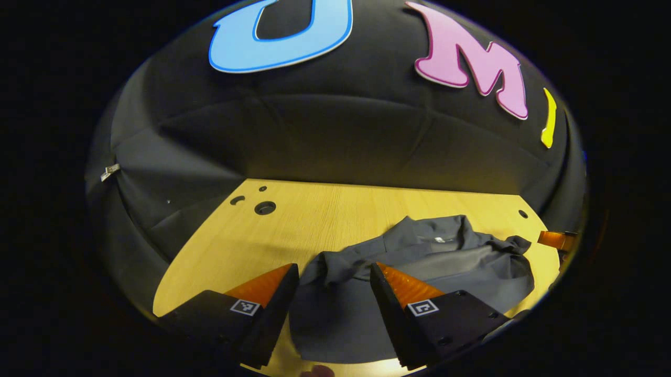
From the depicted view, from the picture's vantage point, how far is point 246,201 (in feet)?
1.315

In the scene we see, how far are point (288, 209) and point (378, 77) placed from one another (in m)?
0.363

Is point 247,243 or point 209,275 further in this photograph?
point 247,243

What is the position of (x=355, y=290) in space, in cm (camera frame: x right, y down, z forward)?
(3.1, 16.6, 20.9)

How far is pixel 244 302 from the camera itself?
0.066m

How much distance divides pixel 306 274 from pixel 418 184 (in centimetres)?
37.7

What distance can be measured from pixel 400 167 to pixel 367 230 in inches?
7.32

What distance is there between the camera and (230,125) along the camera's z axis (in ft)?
0.961

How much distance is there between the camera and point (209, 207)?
447 millimetres

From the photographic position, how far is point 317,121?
0.966 ft

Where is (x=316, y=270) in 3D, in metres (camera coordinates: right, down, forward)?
(-0.030, 0.142, 0.238)

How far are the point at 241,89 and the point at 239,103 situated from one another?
0.034 metres

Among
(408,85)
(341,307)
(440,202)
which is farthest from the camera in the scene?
(440,202)

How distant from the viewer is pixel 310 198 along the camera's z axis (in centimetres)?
41.4

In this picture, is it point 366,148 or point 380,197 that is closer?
point 366,148

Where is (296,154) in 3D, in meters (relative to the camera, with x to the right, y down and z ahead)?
(-0.089, -0.099, 0.371)

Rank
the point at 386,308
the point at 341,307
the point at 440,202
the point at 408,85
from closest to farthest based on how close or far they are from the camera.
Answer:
the point at 386,308, the point at 341,307, the point at 408,85, the point at 440,202

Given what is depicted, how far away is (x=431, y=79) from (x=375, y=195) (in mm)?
337

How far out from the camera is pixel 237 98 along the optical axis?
0.242 m

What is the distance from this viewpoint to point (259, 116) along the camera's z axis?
28.3cm

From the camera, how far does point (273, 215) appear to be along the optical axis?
1.174 feet

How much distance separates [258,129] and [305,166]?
0.503 ft

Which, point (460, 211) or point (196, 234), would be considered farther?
point (460, 211)
